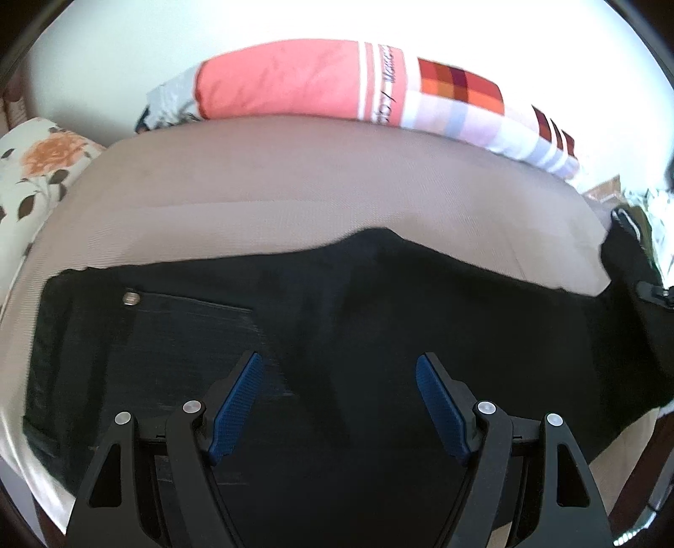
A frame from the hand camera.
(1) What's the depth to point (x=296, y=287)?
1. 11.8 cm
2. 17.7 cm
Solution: 2
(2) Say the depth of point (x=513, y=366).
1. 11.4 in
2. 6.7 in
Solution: 2
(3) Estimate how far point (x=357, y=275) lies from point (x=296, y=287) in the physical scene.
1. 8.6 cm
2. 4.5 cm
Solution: 2
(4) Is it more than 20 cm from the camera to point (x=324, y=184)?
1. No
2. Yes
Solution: 2
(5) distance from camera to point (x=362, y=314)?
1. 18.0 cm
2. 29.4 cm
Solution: 1
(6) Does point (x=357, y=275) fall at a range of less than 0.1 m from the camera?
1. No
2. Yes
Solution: 1
